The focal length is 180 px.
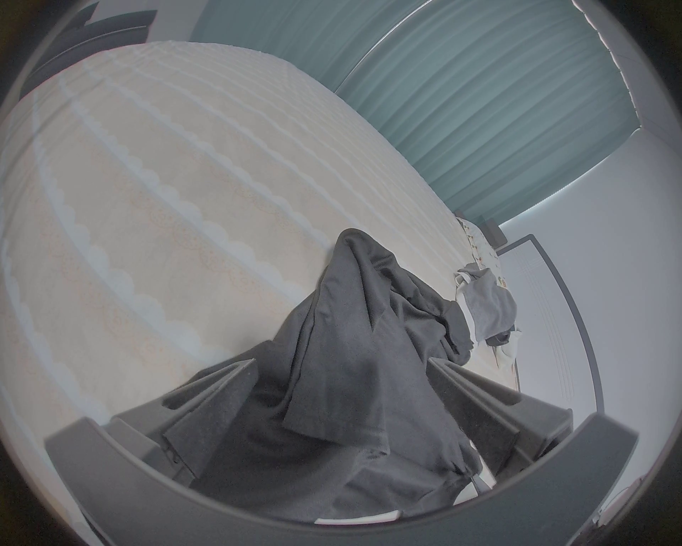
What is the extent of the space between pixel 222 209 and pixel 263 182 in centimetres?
6.2

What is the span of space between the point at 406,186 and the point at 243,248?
600 millimetres

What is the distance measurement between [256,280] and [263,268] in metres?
0.01

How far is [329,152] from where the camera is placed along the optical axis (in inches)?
12.56

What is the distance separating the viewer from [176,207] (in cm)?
11.4

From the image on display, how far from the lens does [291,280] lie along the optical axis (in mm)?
158

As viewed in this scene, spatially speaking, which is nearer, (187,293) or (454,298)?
(187,293)

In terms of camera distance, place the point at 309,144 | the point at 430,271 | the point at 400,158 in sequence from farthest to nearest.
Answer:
the point at 400,158, the point at 430,271, the point at 309,144

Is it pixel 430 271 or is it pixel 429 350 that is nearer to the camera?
pixel 429 350

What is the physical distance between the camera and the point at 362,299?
16.7 centimetres

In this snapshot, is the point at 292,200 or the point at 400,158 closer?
the point at 292,200

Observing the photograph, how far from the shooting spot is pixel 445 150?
1.08m

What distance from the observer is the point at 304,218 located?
0.659ft

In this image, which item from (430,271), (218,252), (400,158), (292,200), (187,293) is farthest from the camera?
(400,158)

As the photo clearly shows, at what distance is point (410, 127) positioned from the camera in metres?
1.04

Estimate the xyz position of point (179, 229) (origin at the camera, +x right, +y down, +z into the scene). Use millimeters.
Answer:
(-124, -33, 113)

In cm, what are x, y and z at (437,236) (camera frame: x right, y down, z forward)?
(31.0, -11.5, 54.2)

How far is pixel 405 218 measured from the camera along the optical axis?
0.41 meters

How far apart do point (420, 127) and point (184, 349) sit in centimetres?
155.5

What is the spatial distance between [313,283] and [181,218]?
0.13 m

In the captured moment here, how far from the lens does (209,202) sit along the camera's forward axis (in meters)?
0.14

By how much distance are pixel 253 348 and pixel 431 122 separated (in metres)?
1.54

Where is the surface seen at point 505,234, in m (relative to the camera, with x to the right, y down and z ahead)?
(1.384, -0.315, 1.207)
